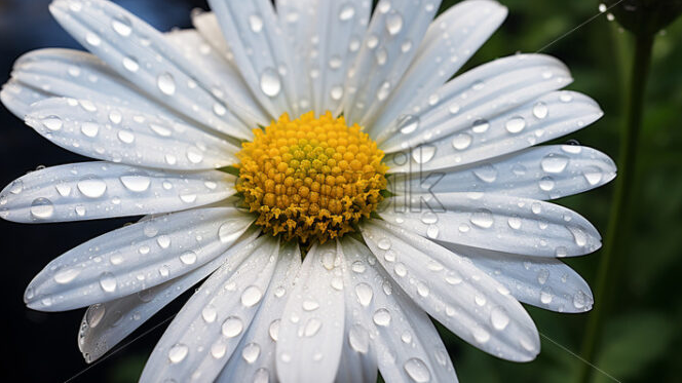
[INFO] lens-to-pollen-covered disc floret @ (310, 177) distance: 10.8 cm
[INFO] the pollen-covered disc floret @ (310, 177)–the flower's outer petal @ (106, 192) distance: 2.3 cm
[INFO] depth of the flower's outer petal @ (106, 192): 9.6 cm
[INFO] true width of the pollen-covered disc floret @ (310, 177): 1.6 cm
